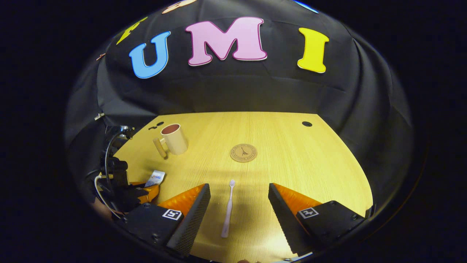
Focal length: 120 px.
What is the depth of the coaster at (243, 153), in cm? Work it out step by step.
Real size: about 8.8 cm
Edge pixels: (230, 153), (257, 153)
Apparent size = 257 - 230 = 27 px
Distance = focal length * real size / apparent size = 120 * 8.8 / 27 = 39.1 cm
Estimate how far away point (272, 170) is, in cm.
30.9
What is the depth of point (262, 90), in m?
0.532
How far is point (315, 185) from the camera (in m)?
0.238
